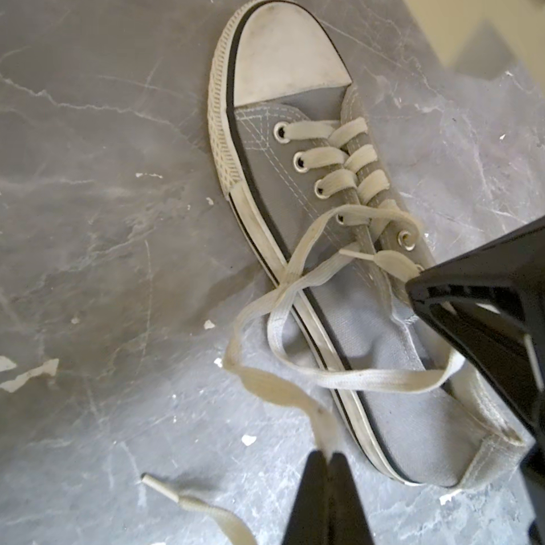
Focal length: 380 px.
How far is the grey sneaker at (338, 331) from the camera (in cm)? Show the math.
Actual size ≈ 21.9 cm
Opposite edges: (212, 64), (410, 483)
Apparent size = sqrt((410 - 212)^2 + (483 - 64)^2) = 463 px
Distance from the camera = focal length * actual size / apparent size = 380 * 21.9 / 463 = 18.0 cm
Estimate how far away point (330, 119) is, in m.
0.196
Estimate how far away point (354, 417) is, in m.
0.194
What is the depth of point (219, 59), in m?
0.189
